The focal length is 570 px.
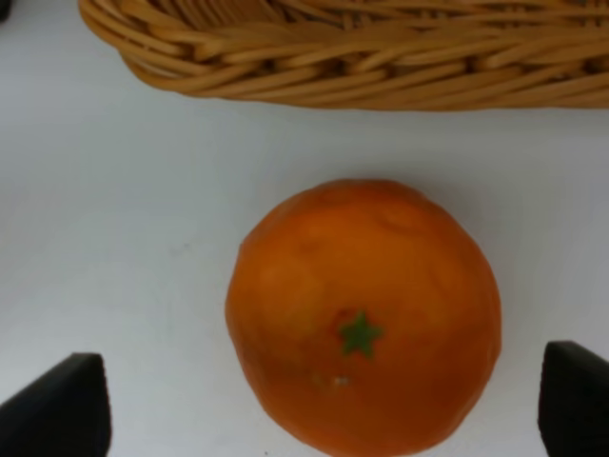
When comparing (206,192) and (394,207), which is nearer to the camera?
(394,207)

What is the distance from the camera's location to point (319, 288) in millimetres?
140

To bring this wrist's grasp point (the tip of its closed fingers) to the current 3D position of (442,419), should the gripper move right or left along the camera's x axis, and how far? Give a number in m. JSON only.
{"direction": "right", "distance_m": 0.029}

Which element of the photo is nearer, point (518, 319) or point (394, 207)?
point (394, 207)

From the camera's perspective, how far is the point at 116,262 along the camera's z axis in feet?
0.648

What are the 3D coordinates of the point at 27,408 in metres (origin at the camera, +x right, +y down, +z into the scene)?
(-0.045, 0.028, 0.094)

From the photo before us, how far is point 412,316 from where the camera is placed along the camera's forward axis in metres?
0.138

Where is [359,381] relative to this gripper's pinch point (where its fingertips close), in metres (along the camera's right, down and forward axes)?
(0.009, 0.005, 0.017)

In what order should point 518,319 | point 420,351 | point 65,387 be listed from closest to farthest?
point 65,387
point 420,351
point 518,319

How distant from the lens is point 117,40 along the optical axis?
0.135 m

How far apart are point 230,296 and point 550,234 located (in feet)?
0.349

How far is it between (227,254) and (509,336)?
96 millimetres

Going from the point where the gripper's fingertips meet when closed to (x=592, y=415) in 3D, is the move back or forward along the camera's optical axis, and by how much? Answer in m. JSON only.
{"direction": "back", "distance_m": 0.021}

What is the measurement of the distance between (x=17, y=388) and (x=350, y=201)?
133 mm

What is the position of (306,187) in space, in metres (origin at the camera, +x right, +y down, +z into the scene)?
(0.001, -0.016, 0.195)

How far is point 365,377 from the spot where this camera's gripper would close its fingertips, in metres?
0.020

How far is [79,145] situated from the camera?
0.202 m

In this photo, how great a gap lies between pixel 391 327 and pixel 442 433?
0.100 feet

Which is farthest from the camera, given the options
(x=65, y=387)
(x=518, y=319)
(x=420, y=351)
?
(x=518, y=319)

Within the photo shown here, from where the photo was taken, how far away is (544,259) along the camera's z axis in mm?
187

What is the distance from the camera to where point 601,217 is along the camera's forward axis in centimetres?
18.7

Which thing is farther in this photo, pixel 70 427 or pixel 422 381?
pixel 422 381

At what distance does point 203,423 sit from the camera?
0.623 feet

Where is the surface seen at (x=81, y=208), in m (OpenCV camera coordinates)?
(-0.077, -0.009, 0.200)

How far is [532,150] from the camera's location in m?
0.191

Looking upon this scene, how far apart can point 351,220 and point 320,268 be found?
15mm

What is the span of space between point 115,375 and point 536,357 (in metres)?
0.138
